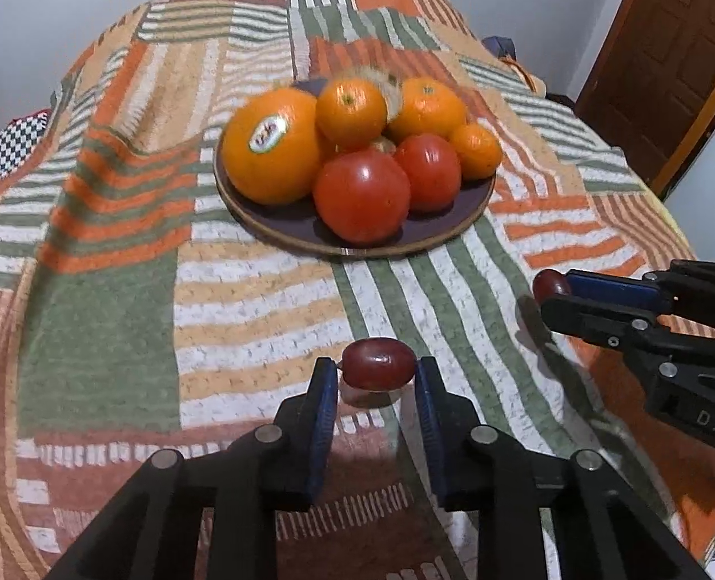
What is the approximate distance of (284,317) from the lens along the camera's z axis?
164mm

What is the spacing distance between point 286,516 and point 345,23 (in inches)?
19.83

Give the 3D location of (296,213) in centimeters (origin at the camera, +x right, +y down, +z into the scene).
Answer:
(-3.5, -4.3, 19.1)

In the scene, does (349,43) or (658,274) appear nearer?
(658,274)

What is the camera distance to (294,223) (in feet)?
0.611

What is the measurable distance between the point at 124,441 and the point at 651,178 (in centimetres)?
220.9

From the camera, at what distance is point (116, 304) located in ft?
0.512

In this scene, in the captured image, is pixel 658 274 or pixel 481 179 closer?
pixel 658 274

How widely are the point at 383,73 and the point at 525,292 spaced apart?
0.144 m

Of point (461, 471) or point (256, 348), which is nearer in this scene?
point (461, 471)

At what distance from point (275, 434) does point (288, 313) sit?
90 mm

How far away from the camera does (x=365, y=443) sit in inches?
5.22

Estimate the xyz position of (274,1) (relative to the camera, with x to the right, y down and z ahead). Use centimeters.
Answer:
(-12.6, -40.7, 36.3)

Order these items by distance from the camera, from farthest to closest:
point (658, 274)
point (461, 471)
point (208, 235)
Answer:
point (208, 235) → point (658, 274) → point (461, 471)

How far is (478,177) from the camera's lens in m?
0.210

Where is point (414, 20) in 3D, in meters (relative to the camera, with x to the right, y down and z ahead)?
(0.080, -0.411, 0.415)

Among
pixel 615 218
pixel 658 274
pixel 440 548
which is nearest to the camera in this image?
pixel 440 548

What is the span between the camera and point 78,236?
0.171 metres

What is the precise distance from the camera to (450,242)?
194mm

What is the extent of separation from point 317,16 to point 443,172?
36.6cm

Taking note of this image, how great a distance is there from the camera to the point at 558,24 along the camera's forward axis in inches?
48.15

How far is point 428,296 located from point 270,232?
0.088 metres

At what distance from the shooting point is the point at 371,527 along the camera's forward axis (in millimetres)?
109
